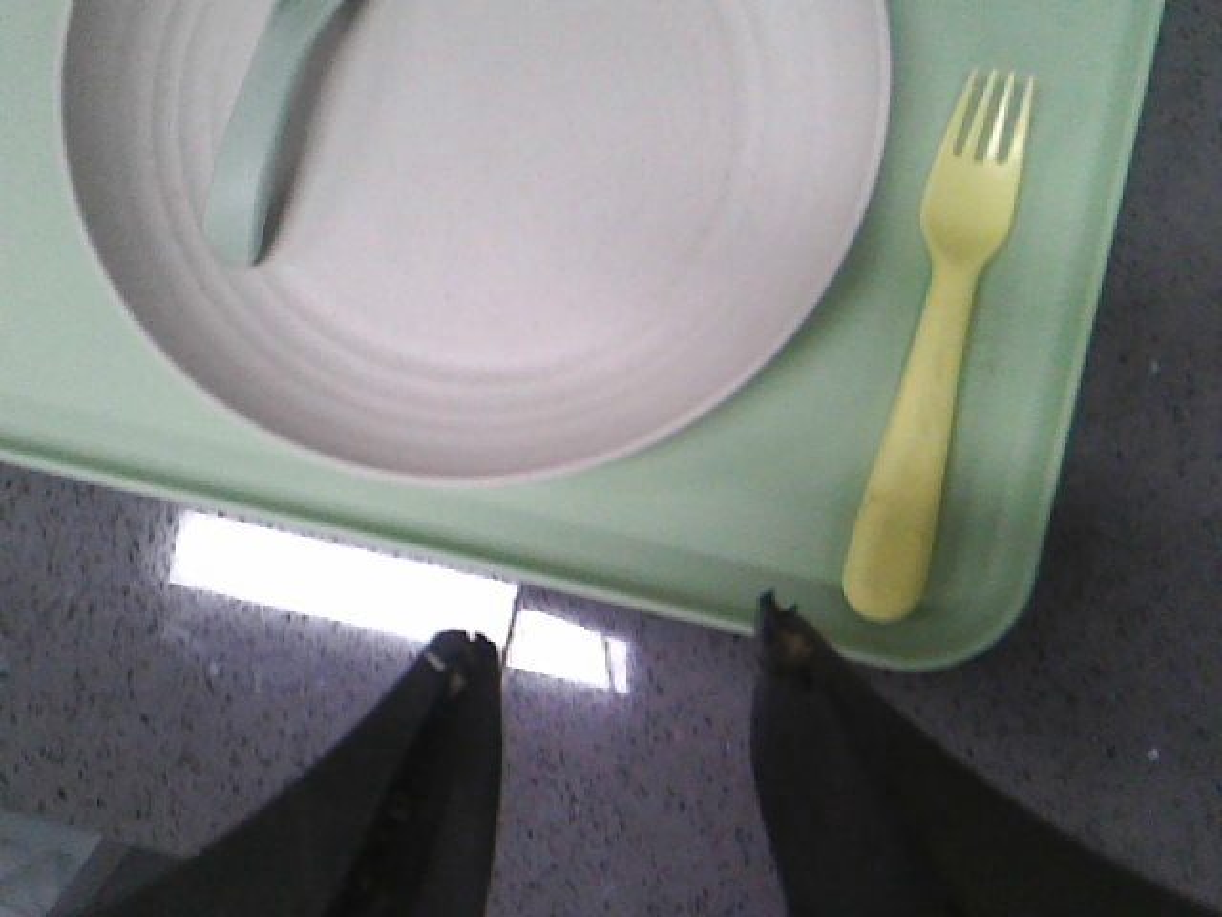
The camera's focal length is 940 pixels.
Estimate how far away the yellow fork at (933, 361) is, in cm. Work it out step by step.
True size ~ 16.2 cm
Opposite edges: (876, 620), (997, 74)
Apparent size = sqrt((997 - 876)**2 + (620 - 74)**2) = 559 px
Depth = focal length * true size / apparent size = 940 * 16.2 / 559 = 27.2 cm
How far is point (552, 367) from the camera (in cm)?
27.6
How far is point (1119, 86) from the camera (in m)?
0.272
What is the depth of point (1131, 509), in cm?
27.0
